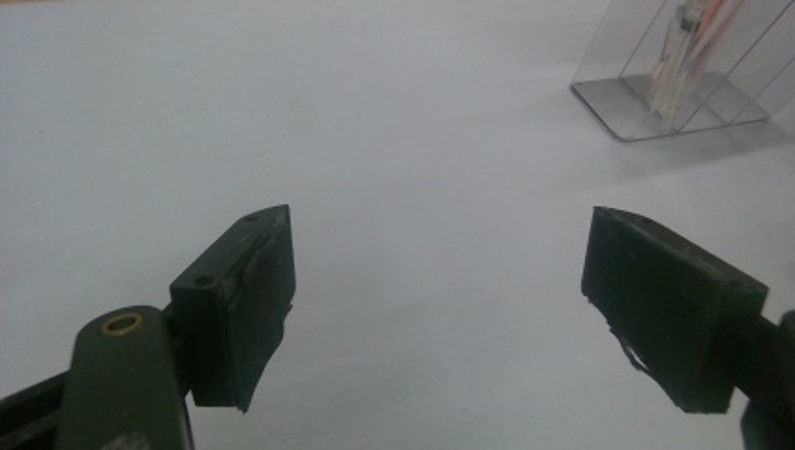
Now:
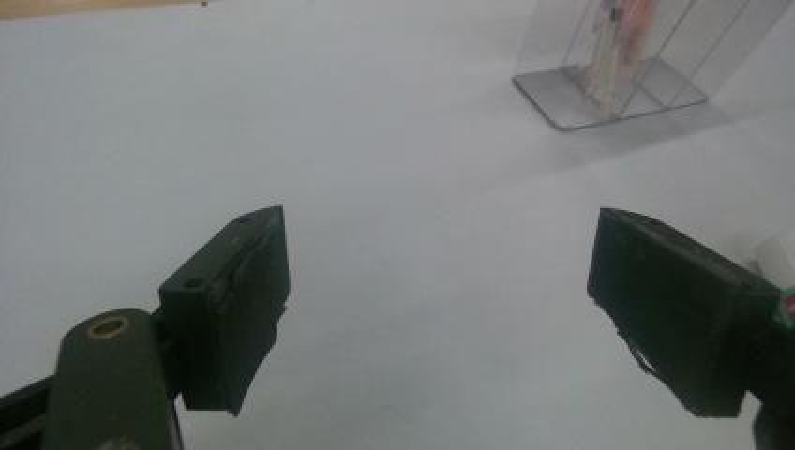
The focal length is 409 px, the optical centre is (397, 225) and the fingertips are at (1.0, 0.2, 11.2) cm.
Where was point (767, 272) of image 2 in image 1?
out of view
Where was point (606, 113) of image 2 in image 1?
[668, 126]
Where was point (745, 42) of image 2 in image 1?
out of view
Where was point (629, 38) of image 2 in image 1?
[701, 52]
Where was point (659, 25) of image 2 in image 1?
[735, 40]
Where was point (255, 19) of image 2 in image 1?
[314, 11]
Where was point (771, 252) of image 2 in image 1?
out of view
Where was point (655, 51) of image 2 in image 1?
[728, 68]
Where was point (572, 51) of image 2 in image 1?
[633, 61]
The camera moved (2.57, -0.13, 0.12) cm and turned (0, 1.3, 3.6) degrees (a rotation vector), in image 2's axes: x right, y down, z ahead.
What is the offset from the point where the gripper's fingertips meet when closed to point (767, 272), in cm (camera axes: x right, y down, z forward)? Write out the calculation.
Match in image 1: out of view, so can't triangulate
Depth by eye ≈ 17.9 cm
Right of the camera ≈ 16.4 cm
Down from the camera ≈ 2.1 cm
Offset = (right, down, depth) - fingertips = (16.4, 2.1, 17.9) - (1.0, 0.2, 11.2) = (15.4, 1.9, 6.7) cm
If I closed now, would that point be between the fingertips? no
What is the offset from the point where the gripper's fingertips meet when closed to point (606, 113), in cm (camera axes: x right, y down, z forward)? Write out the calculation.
Match in image 1: (668, 126)
Lens distortion: small
Corrected for the turn = (668, 126) rotated by (0, -1.3, -3.6) degrees = (648, 111)
Shift in x = 648 - 606 = 42 px
Pixels from centre = 648 - 397 = 251 px
Depth = (focal length * move right - pixels from centre * move ahead) / shift = (409 * 2.57 - 251 * 0.12) / 42 = (1051.13 - 30.12) / 42 = 1021.01 / 42 = 24.3 cm
Right of the camera = (x - centre x) * depth / focal length = (606 - 397) * 24.3 / 409 = 12.4 cm
Down from the camera = (y - centre y) * depth / focal length = (113 - 225) * 24.3 / 409 = -6.7 cm
Offset = (right, down, depth) - fingertips = (12.4, -6.7, 24.3) - (1.0, 0.2, 11.2) = (11.4, -6.9, 13.1) cm
If I closed now, would that point be between the fingertips? no
